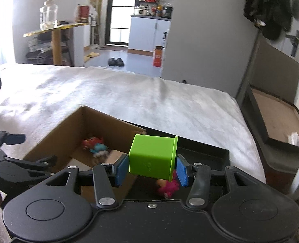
### Taking 7 cm as the threshold, is the lime-green cube located at [152, 156] beyond it from the camera?
Yes.

### Taking 60 cm as the threshold, is the pink toy located at [168, 187] beyond it from the camera?
No.

### Taking 10 cm as the threshold, is the cardboard box located at [66, 137] beyond it from the camera?
Yes.

### Taking 130 cm as the threshold, is the spot at [78, 56] beyond it from the camera?
Yes.

### Taking 95 cm as the threshold, is the spot at [63, 103] beyond it from the camera?
No.

### Taking 500 cm as the threshold, is the spot at [127, 19] beyond it from the camera?
No.

